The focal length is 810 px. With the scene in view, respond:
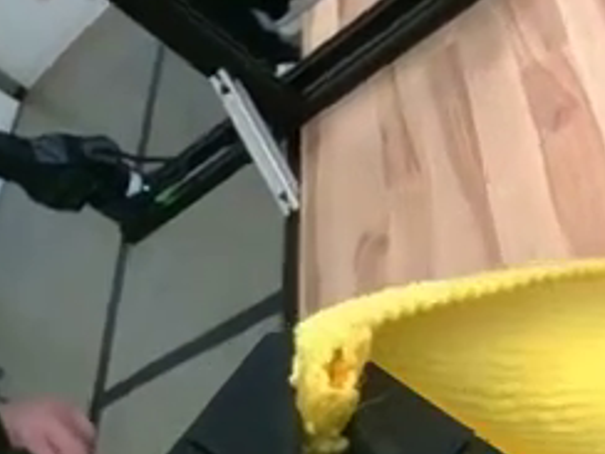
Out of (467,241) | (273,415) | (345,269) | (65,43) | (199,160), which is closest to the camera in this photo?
(273,415)

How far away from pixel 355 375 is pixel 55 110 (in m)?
4.571

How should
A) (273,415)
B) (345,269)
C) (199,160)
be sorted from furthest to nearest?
(199,160)
(345,269)
(273,415)

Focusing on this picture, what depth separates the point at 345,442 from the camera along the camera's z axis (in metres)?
0.084

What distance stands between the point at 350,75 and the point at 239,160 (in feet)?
0.517

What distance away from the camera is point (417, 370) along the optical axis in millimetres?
118

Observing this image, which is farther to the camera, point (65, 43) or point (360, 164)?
point (65, 43)

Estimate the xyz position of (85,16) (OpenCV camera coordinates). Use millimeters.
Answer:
(-1178, -1141, 4297)

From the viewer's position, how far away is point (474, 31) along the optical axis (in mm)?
699

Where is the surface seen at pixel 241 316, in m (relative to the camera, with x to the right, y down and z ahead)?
(-0.169, 0.242, 2.196)

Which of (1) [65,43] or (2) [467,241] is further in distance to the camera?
(1) [65,43]

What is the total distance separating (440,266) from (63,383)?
7.981ft

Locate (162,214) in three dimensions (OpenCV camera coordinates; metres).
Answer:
(-0.166, -0.015, 0.941)

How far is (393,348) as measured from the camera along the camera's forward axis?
114 mm

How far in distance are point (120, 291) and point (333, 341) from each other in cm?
280.2

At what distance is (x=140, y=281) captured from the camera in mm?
2741

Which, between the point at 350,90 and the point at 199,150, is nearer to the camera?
the point at 350,90

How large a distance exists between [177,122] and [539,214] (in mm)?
2678

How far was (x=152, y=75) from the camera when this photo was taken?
3.559 meters

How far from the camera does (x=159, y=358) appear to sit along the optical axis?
2391 millimetres

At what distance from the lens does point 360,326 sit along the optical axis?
10.8 centimetres

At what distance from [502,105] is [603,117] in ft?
0.304

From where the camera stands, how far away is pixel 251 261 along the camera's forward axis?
7.561ft
